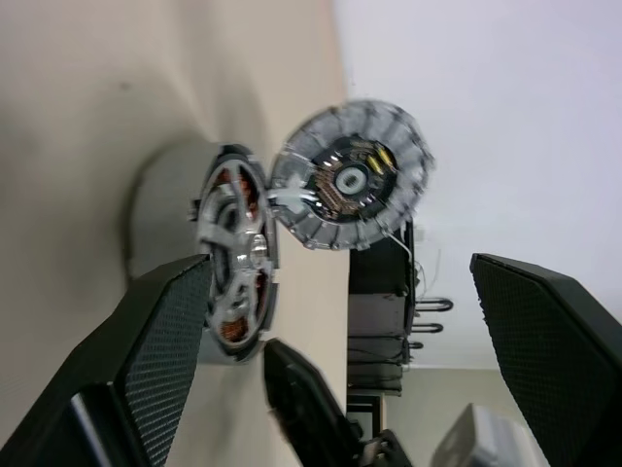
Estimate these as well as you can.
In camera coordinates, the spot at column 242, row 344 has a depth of 160 millimetres.
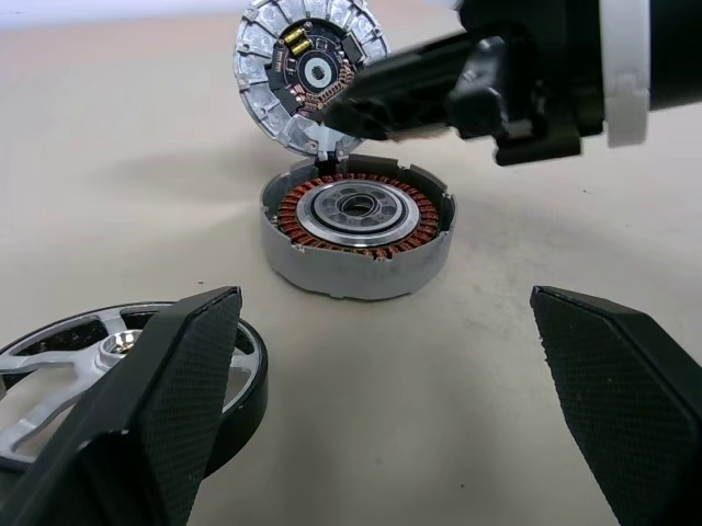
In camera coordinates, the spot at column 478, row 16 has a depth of 122 millimetres.
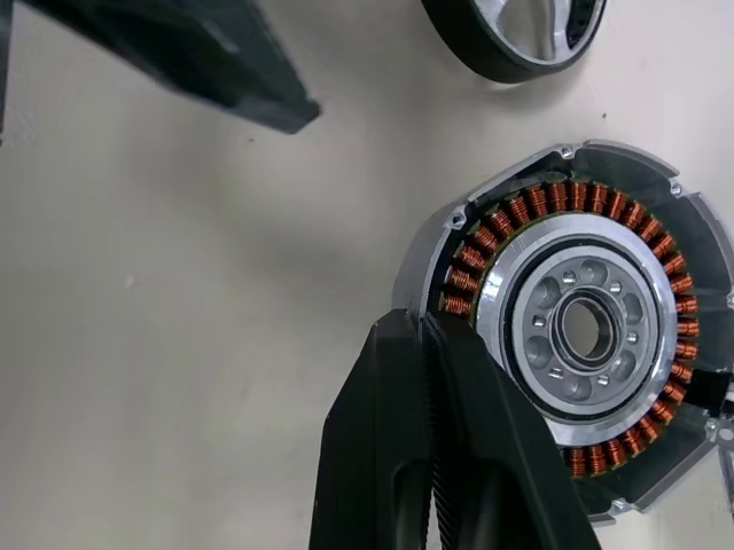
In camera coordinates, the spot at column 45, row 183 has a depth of 105 millimetres.
